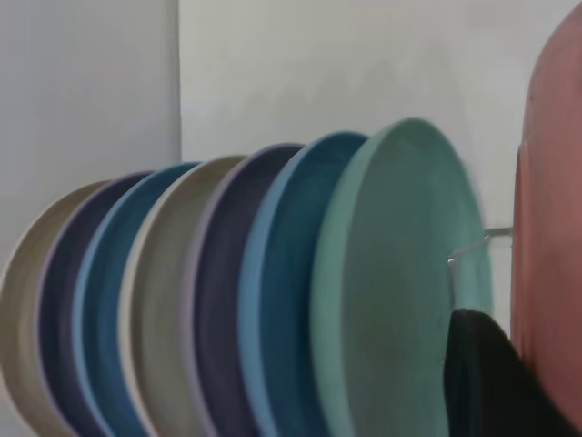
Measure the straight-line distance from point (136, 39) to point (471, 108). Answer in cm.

roughly 34.4 cm

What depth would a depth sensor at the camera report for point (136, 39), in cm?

roughly 56.1 cm

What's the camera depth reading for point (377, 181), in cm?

roughly 29.8 cm

